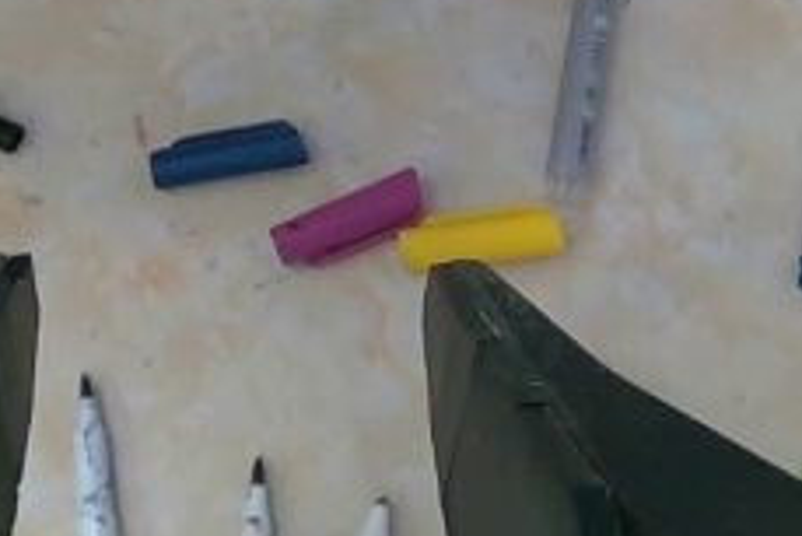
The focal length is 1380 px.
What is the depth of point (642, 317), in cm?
35.3
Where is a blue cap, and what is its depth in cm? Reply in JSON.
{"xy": [257, 148], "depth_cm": 36.5}
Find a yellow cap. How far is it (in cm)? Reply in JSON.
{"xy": [530, 229], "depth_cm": 35.2}
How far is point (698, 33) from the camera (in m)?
0.378
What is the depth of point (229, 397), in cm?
35.3
